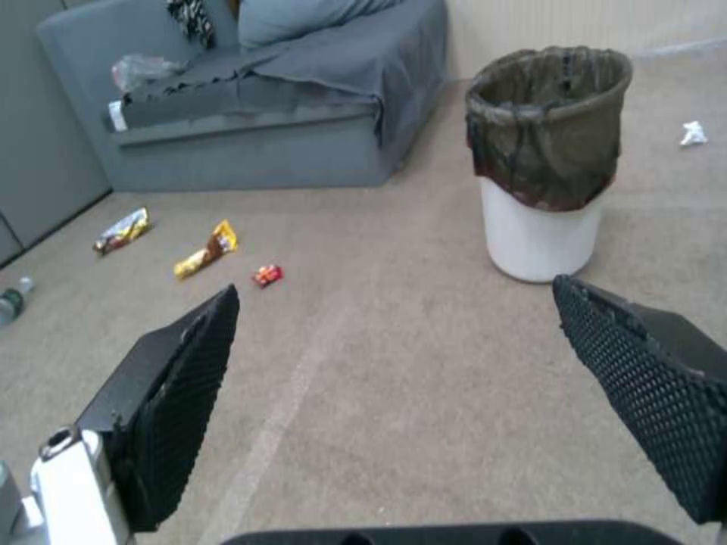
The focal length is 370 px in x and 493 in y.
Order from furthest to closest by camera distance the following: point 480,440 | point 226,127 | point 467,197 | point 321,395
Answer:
point 226,127, point 467,197, point 321,395, point 480,440

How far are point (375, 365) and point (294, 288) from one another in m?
0.28

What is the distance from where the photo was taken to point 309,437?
0.54 meters

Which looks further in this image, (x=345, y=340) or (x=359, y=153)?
(x=359, y=153)

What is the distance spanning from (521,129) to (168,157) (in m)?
1.30

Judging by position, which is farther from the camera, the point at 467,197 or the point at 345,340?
the point at 467,197

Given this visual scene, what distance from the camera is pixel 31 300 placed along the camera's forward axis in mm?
1082

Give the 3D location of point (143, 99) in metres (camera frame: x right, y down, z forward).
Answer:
(-0.759, -0.467, 1.280)

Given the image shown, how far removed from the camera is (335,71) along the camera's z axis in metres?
0.95

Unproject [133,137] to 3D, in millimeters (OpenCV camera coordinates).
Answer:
(-861, -400, 1390)

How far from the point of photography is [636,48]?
134.5cm

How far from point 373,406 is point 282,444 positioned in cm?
13.9

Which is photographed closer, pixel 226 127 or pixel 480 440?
pixel 480 440

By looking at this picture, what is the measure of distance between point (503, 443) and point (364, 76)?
722 millimetres

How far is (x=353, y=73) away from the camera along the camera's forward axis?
3.058 feet

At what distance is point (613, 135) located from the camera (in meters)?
0.56

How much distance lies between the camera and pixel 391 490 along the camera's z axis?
0.46 metres

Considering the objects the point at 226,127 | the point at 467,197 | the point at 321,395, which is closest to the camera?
the point at 321,395

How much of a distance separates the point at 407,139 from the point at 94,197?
1368mm

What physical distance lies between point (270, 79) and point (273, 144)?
0.569 feet

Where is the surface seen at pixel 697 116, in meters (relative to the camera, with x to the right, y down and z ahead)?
(0.873, -0.315, 0.953)

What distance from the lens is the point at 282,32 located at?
1.41 m

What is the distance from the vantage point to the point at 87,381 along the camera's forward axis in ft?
2.47
